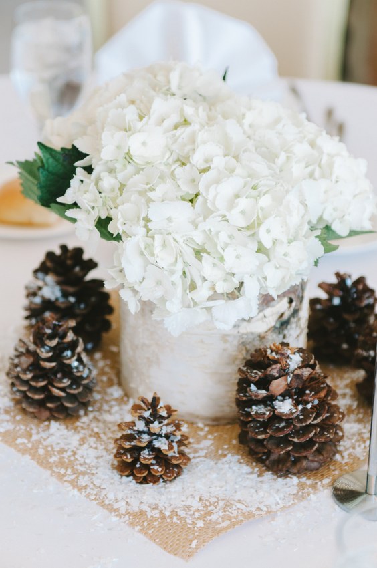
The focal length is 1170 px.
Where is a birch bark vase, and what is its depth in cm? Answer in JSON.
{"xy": [203, 355], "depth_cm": 79.8}
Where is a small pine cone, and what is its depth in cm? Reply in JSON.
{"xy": [287, 409], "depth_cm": 74.6}
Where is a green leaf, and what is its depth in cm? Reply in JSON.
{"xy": [57, 172], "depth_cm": 80.6}
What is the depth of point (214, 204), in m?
0.727
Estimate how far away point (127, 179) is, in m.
0.755
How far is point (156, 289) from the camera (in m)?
0.739
